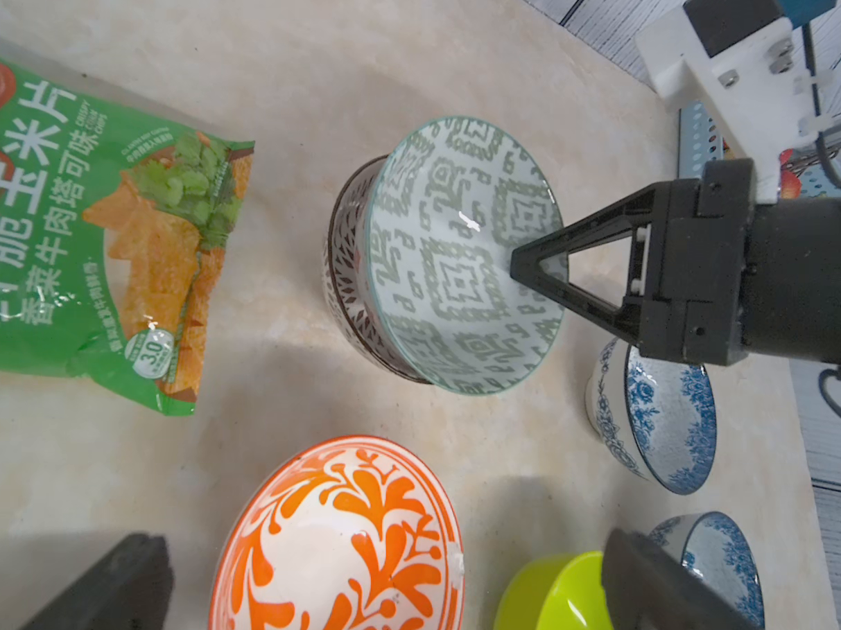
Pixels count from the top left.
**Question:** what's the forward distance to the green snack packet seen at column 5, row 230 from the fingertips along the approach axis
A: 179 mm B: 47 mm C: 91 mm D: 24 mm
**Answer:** C

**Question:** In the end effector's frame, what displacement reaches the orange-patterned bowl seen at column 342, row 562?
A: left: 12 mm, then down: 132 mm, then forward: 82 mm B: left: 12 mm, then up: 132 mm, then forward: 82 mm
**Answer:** A

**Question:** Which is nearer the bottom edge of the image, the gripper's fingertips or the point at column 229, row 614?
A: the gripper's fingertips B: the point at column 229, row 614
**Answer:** B

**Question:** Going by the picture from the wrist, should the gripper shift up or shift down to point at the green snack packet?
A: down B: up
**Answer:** B

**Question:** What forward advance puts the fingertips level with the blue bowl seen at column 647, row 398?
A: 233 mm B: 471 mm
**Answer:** A

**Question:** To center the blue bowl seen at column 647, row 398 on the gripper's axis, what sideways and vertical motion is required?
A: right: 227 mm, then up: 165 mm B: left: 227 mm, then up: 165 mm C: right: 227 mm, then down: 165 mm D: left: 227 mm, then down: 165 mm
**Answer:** C

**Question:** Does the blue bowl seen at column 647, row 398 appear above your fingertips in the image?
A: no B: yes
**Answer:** B

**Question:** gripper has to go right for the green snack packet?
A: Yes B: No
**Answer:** B

